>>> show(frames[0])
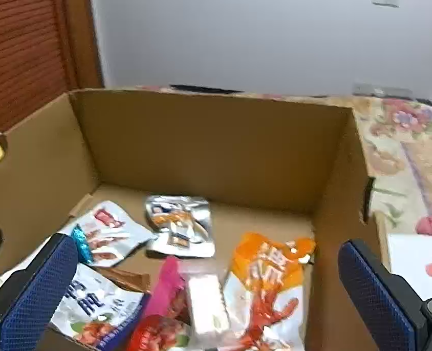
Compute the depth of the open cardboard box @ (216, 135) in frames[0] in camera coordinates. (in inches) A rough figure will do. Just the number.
12
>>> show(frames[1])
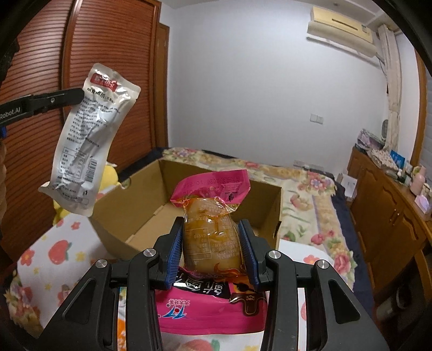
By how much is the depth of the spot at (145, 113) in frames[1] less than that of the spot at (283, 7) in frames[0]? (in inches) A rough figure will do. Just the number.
22
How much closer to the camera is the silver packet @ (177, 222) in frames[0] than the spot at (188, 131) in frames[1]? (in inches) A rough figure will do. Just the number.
76
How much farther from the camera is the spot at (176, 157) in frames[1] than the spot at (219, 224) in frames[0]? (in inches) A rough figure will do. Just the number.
38
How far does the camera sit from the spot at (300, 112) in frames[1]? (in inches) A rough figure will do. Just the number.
63
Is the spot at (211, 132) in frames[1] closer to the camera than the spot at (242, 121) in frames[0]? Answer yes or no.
No
